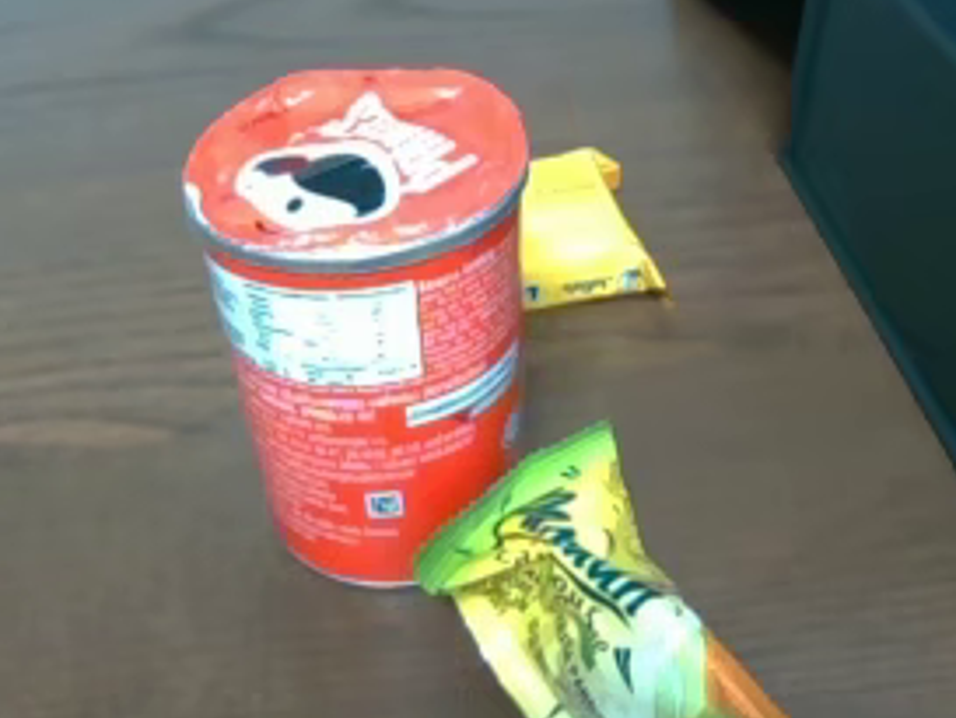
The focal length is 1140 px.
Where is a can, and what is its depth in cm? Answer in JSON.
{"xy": [355, 169], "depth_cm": 22.4}
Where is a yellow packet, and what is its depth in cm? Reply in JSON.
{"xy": [590, 264], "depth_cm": 33.6}
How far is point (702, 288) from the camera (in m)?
0.344
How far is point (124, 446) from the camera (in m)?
0.324
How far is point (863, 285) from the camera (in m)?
0.330
